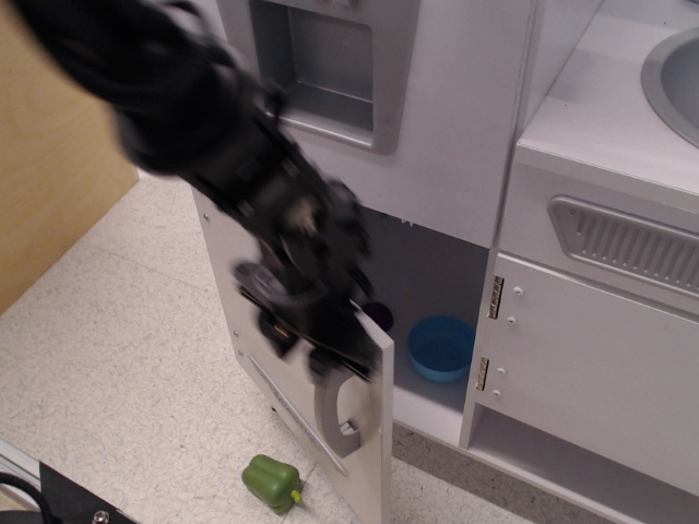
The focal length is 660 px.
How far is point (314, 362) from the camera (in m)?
0.38
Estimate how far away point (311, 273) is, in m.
0.30
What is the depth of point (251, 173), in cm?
24.9
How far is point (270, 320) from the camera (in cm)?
38.8
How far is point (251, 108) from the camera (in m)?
0.21
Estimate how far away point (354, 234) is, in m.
0.31
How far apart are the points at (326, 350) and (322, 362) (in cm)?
0.7
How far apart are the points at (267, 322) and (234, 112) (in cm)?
20.1
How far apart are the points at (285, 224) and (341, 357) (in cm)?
13.1
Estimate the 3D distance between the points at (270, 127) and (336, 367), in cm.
18.4
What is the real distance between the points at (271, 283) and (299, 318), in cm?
3.1
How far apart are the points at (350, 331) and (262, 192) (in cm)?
13.9
